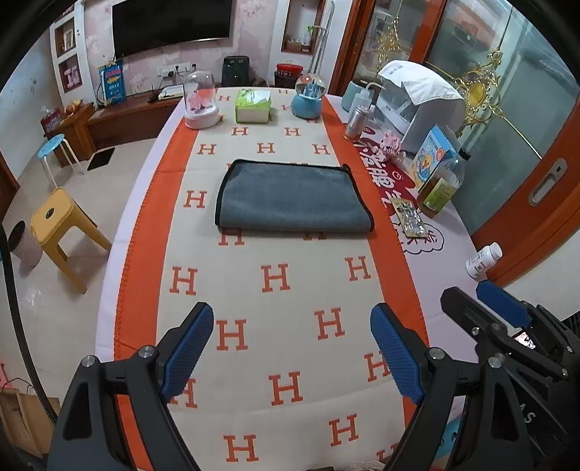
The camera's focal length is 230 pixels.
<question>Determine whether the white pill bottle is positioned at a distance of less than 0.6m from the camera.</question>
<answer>Yes.</answer>
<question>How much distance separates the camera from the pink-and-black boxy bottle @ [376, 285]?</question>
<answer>I can't see the pink-and-black boxy bottle here.</answer>
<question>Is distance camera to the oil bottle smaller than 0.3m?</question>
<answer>No.</answer>
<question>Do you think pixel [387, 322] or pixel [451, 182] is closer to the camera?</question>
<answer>Pixel [387, 322].</answer>
